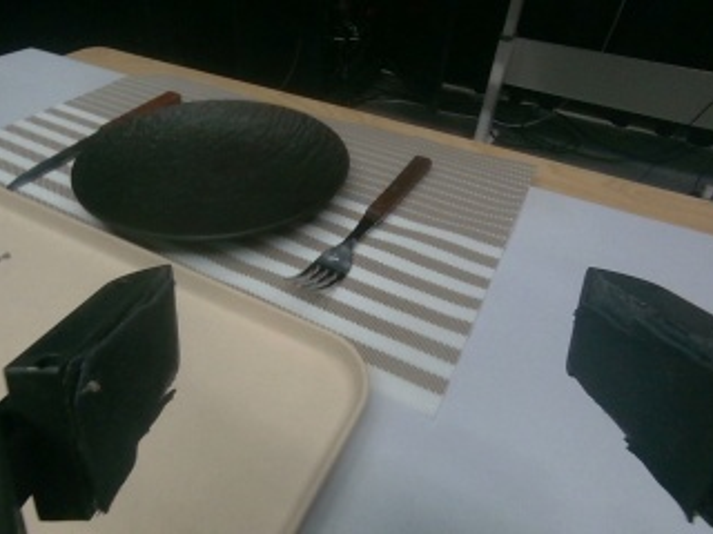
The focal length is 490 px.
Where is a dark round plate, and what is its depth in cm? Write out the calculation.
Location: (215, 170)
Edge pixels: (71, 175), (348, 164)
Size in the image = sqrt((348 - 71)^2 + (175 - 164)^2) = 277 px
Physical size ≈ 20.3 cm
Depth = focal length * physical size / size in the image = 490 * 20.3 / 277 = 35.9 cm
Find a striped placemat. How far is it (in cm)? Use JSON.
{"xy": [402, 305], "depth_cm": 29.4}
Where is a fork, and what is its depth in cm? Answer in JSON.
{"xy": [326, 272], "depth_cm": 31.2}
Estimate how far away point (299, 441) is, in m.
0.224
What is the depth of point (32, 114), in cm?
47.2
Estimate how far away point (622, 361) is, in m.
0.081
